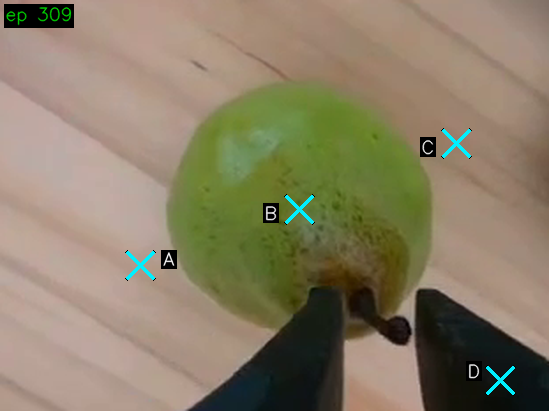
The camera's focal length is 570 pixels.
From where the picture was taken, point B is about 13.4 cm away.
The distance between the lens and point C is 19.7 cm.
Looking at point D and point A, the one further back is point A.
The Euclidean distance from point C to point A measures 12.1 cm.
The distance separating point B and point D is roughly 7.4 cm.
